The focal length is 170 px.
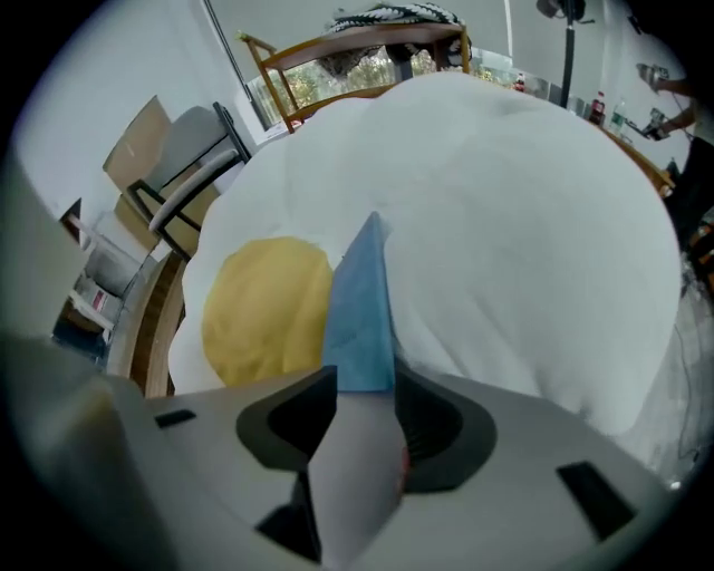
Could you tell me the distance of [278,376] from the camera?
0.852ft

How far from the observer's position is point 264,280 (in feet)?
1.178

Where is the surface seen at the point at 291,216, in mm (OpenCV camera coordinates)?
(-182, -183, 399)

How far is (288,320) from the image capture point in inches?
12.32

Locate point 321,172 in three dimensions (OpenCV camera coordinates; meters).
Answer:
(-0.084, -0.240, 0.307)

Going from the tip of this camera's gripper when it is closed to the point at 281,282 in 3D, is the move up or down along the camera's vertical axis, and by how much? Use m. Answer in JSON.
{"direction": "up", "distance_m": 0.064}

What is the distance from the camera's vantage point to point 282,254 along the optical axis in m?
0.389

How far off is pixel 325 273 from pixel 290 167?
28.5cm

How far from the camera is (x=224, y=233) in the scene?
1.331 ft

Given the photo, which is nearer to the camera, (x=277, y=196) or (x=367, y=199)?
(x=367, y=199)

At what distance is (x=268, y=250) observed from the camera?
40.2cm

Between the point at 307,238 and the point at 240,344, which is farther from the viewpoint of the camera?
the point at 307,238

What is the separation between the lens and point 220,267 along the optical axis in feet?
1.310

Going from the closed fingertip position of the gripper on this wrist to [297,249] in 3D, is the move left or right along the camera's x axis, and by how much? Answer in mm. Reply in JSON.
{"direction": "left", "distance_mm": 151}

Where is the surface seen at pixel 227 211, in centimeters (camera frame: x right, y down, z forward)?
(-40.6, -22.9, 40.3)

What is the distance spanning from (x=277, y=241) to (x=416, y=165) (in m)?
0.381

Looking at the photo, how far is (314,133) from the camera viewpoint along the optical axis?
0.297 meters

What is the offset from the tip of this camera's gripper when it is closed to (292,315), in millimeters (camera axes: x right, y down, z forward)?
(-130, 1, 210)

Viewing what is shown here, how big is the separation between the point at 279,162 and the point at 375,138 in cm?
29.3

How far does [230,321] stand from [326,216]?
31.7cm

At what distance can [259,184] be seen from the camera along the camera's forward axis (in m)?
0.381

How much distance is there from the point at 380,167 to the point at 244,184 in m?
0.427

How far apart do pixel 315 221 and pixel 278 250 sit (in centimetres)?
12.4

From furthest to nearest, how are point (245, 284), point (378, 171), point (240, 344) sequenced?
point (245, 284) > point (240, 344) > point (378, 171)

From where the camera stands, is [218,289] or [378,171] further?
[218,289]

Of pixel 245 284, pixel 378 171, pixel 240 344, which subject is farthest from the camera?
pixel 245 284

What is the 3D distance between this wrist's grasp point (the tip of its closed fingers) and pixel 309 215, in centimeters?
36.0
